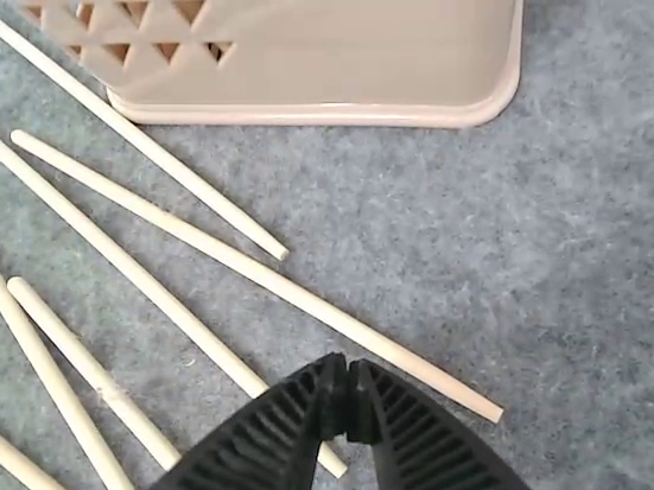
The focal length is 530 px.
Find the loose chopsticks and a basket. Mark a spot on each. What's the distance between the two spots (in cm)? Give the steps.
Loose chopsticks: pixel (261, 278), depth ≈ 16.5 cm
Basket: pixel (321, 71), depth ≈ 15.6 cm
Offset across the image ≈ 6.3 cm
Depth offset = 16.5 − 15.6 = 0.9 cm
Total distance = √(offset across the image² + depth offset²) = √(6.3² + 0.9²) = 6.4 cm
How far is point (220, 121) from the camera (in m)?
0.182
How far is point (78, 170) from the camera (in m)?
0.186
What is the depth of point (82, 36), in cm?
15.0
